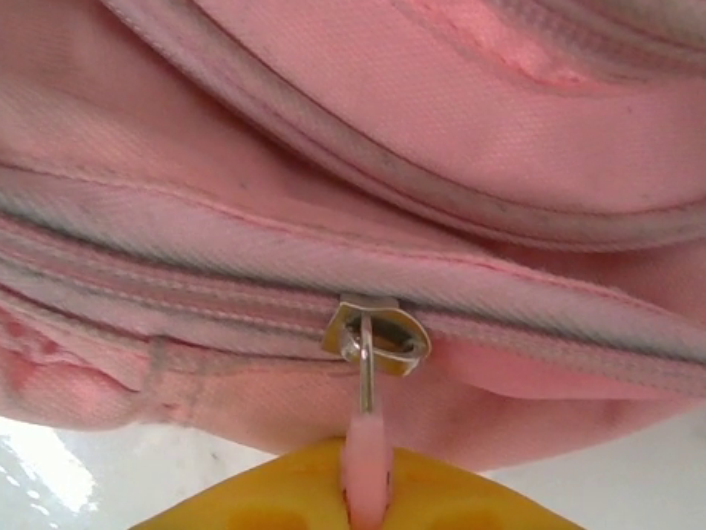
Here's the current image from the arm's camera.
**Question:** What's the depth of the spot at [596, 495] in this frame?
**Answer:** 0.161 meters

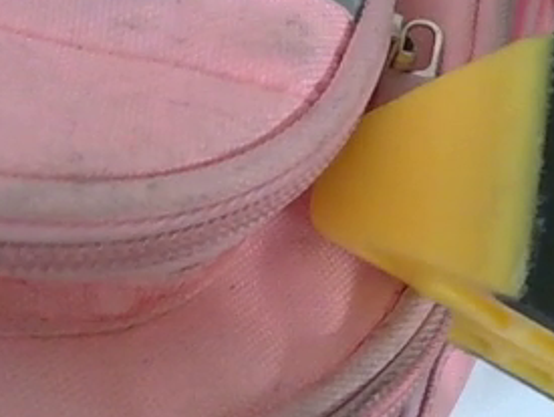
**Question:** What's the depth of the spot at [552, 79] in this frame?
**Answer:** 0.095 meters

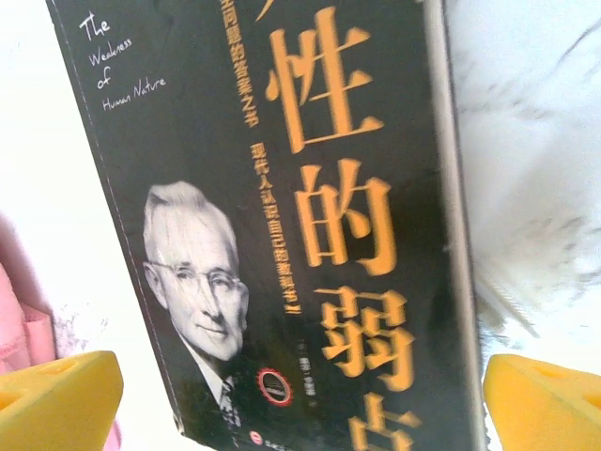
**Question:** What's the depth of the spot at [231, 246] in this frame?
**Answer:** 0.130 meters

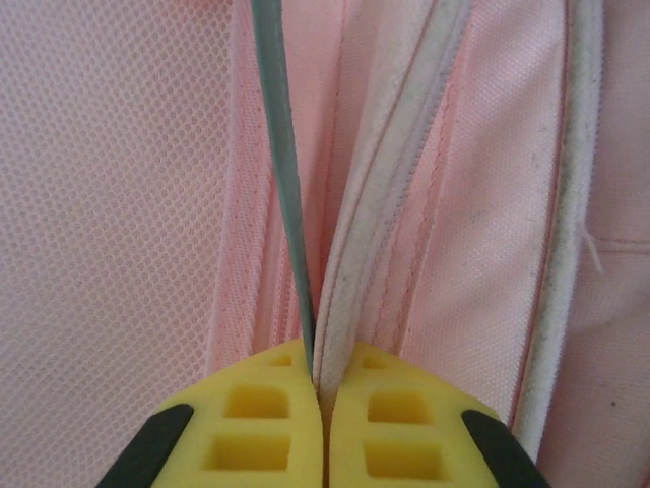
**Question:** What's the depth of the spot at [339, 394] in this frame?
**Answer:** 0.068 meters

